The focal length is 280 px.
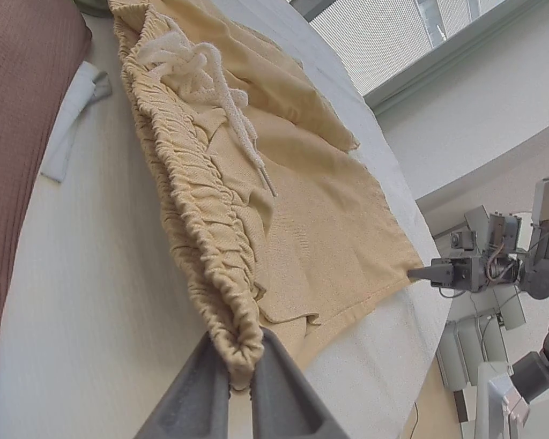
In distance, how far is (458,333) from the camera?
2.06m

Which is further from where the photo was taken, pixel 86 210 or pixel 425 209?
pixel 425 209

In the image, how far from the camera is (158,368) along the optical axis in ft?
0.38

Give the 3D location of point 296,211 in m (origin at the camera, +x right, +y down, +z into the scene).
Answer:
(0.021, -0.007, 0.259)

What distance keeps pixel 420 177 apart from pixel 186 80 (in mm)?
2196

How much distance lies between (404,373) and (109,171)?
42.9cm

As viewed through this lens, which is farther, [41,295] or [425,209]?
[425,209]

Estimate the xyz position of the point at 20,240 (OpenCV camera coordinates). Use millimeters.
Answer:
(-105, 12, 87)

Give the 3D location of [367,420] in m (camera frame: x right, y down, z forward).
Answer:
(0.094, 0.195, 0.238)

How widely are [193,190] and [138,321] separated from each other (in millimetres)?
75

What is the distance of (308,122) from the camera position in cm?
31.3

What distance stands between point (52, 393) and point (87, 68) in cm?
17.5

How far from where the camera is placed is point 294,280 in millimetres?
211

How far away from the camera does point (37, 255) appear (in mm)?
92

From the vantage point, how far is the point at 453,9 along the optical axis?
1.42 meters

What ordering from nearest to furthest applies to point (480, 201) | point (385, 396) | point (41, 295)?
point (41, 295), point (385, 396), point (480, 201)

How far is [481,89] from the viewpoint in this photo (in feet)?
5.45

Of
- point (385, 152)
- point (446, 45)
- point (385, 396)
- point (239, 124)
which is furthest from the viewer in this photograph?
point (446, 45)

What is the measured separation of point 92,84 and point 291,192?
0.19m

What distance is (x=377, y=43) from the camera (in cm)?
159.7

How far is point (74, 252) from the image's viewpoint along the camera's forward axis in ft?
0.35

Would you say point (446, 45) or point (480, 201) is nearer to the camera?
point (446, 45)

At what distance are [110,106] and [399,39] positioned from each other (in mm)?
2082
